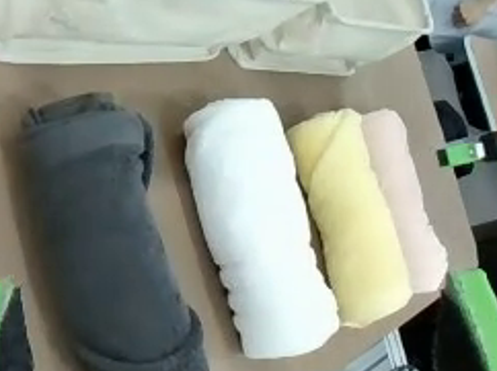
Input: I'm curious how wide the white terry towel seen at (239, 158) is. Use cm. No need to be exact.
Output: ~8 centimeters
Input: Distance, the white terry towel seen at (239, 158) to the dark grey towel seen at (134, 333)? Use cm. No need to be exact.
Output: ~19 centimeters
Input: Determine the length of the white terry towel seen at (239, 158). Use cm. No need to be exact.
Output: ~21 centimeters
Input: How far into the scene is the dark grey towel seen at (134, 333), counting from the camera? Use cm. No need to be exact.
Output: ~42 centimeters
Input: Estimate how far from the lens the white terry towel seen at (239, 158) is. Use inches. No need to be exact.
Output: ~23 inches
